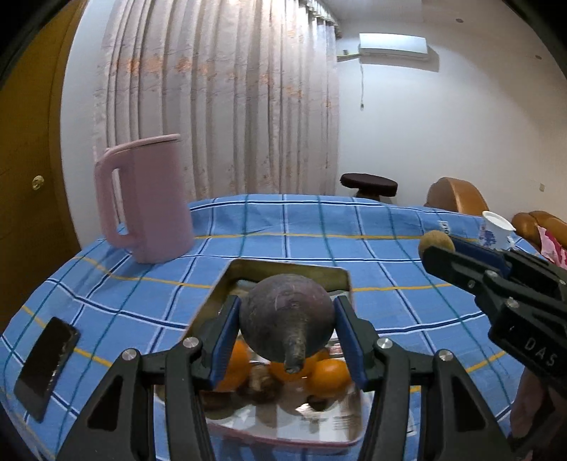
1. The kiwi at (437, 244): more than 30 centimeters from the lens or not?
no
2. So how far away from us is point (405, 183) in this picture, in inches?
89.3 inches
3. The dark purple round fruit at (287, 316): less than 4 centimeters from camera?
no
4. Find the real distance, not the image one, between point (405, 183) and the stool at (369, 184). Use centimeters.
71.5 centimeters
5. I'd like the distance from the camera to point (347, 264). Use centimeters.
34.5 centimeters
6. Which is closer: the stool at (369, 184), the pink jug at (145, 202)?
the pink jug
